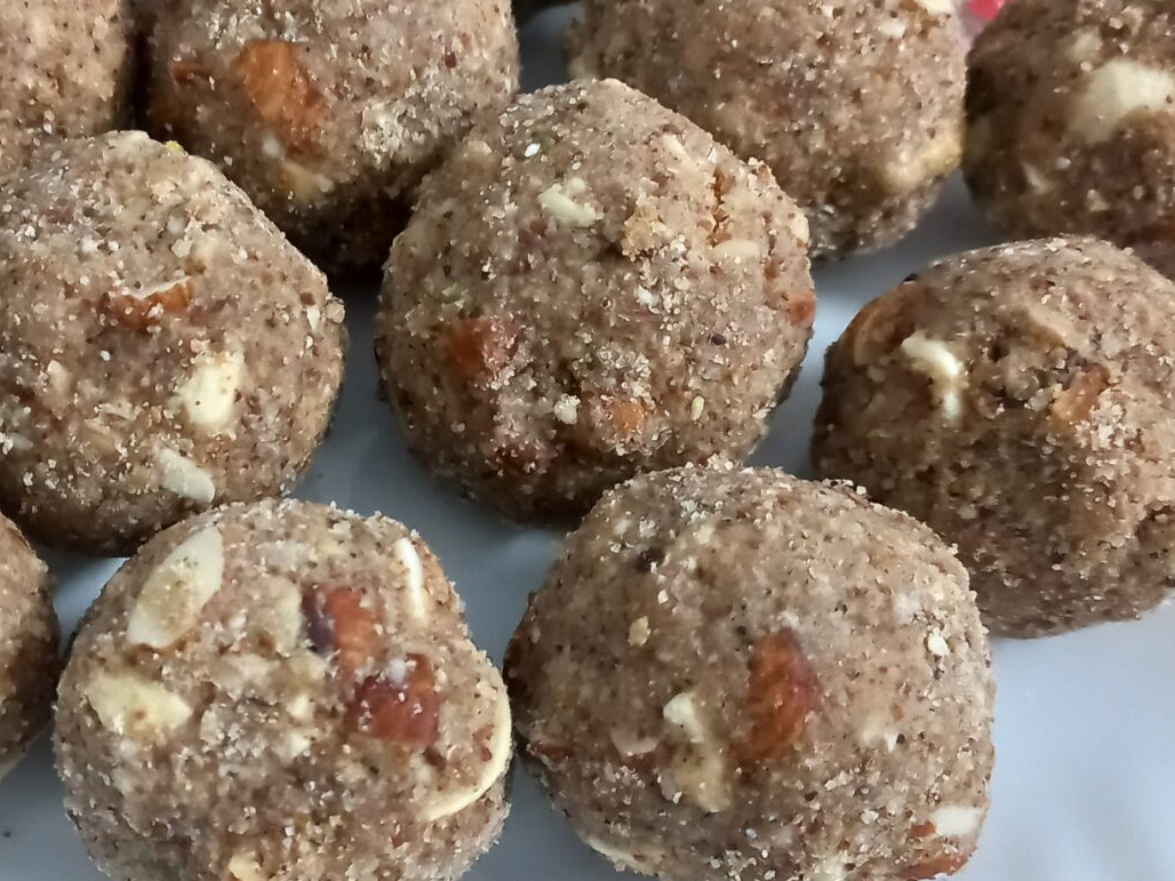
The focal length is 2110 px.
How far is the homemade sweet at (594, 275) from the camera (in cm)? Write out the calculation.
Edges: (580, 78), (577, 517)
Physical size ≈ 4.0 cm
Apparent size = √((580 − 577)² + (517 − 78)²) = 439 px
Depth = focal length × physical size ÷ apparent size = 2110 × 4.0 ÷ 439 = 19.2 cm
